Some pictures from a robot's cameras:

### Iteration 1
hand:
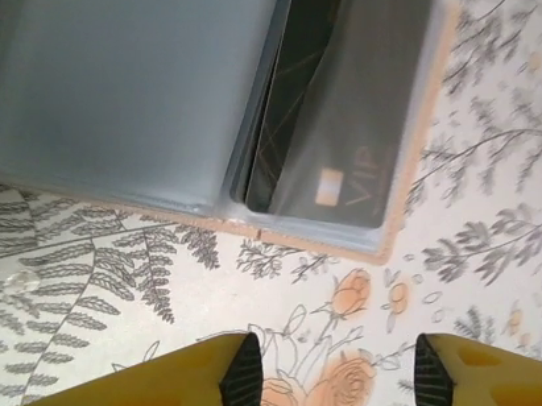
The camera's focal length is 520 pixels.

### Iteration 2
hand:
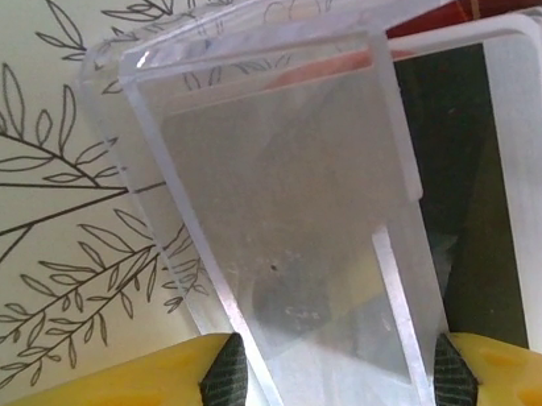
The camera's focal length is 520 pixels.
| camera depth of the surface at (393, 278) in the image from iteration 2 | 3.0 in |
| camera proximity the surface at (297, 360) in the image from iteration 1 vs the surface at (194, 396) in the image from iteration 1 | the surface at (194, 396) in the image from iteration 1 |

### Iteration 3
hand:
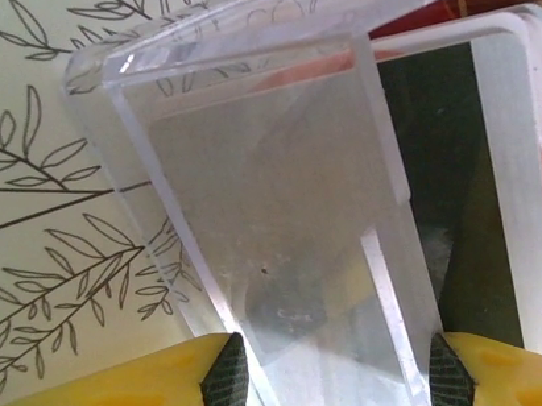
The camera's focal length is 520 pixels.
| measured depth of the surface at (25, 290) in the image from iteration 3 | 3.3 in |

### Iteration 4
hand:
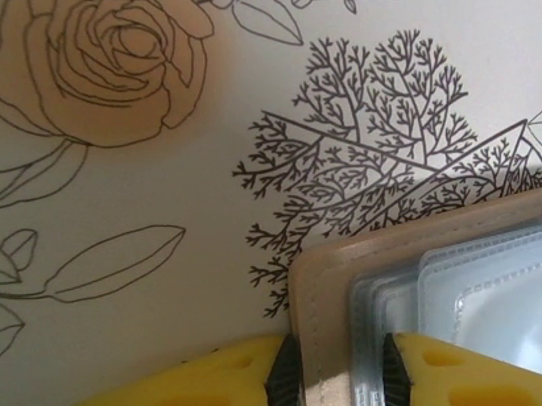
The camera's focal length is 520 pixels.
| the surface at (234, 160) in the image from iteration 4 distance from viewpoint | 3.2 in |
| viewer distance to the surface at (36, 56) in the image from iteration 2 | 3.0 in |
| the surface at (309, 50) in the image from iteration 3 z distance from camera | 2.4 in |
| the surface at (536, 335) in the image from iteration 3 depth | 3.2 in |
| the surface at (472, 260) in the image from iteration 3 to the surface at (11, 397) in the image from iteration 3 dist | 2.9 in |
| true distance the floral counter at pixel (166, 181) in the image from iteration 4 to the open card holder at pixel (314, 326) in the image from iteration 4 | 1.4 in |
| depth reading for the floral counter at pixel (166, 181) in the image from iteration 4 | 3.1 in |
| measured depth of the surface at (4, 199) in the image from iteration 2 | 3.1 in |
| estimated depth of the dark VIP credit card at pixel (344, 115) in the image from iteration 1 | 6.2 in |
